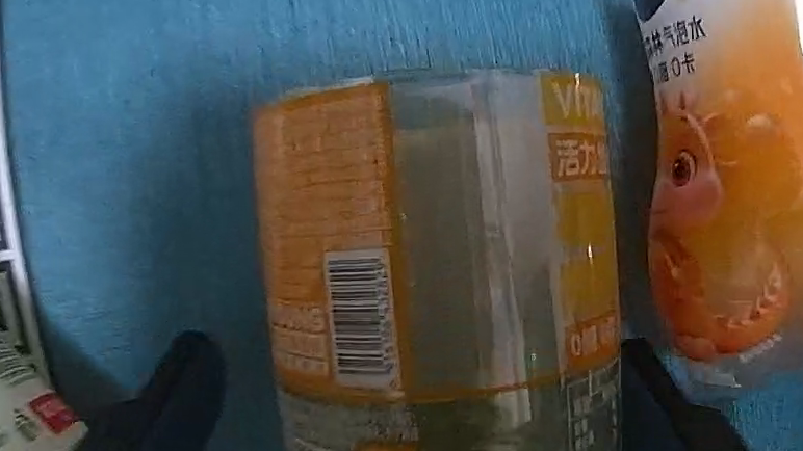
Query: I'm curious how long the white barcode label near 355,274 is. Give it in centimetres.
Result: 1.8 cm
Query: i need the depth for the white barcode label near 355,274
a) 8.1 cm
b) 5.6 cm
Result: a)
